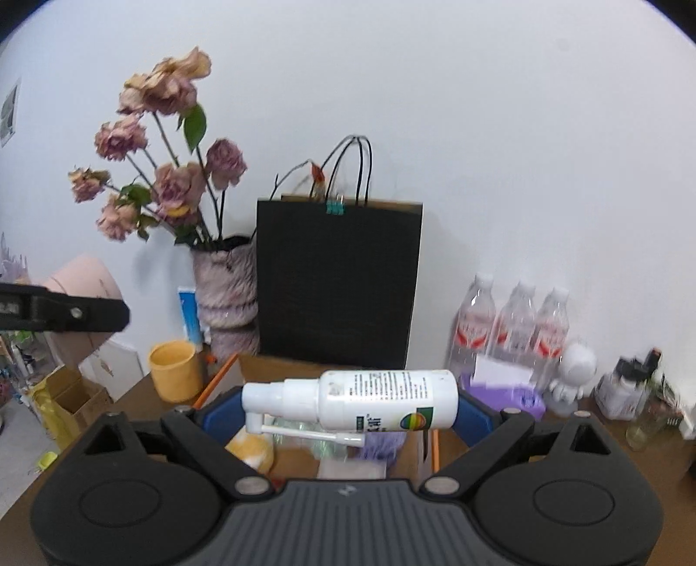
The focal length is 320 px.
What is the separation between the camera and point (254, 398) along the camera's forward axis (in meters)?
0.12

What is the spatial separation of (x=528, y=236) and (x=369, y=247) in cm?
27.8

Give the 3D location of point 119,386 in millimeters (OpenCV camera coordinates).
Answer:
(-903, 284, 1031)

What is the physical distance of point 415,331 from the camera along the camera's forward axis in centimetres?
60.4

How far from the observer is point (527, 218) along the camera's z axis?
461 millimetres

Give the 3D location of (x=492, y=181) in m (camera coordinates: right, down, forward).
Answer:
(0.234, -0.215, 0.455)

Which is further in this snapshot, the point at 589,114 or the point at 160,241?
the point at 160,241

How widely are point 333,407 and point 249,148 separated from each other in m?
0.57

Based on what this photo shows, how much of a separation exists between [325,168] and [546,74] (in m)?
0.43

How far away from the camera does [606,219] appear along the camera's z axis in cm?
41.0

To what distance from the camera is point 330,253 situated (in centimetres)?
46.0

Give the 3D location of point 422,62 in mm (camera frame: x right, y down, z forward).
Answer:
(121, -407, 397)

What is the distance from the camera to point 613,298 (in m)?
0.46

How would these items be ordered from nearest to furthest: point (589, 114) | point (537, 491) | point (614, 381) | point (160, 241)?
point (537, 491) → point (589, 114) → point (614, 381) → point (160, 241)

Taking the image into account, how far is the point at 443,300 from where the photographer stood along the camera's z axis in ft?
1.85

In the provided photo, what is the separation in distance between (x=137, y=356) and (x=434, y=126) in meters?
1.06

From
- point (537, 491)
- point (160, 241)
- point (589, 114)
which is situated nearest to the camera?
point (537, 491)

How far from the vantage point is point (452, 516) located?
46mm

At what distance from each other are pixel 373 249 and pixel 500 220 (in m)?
0.23

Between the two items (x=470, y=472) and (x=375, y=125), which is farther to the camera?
(x=375, y=125)

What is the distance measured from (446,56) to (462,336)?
47.7cm

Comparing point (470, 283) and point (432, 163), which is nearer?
point (432, 163)

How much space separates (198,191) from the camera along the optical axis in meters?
0.41
